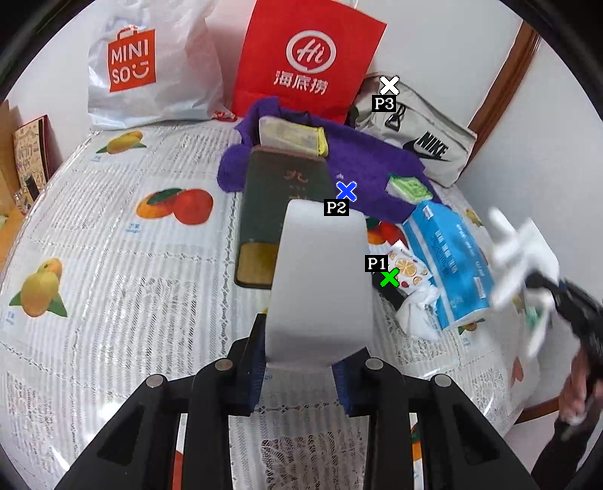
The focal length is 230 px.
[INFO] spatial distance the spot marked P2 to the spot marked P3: 31.3 cm.
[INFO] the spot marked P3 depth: 33.9 cm.
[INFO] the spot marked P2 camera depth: 25.7 cm.
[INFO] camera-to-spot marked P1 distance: 22.8 cm.
